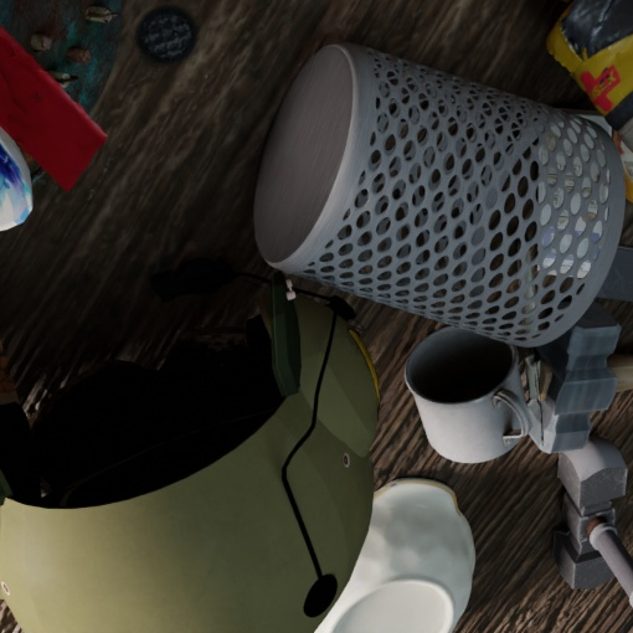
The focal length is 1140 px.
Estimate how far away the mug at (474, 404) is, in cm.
83.6
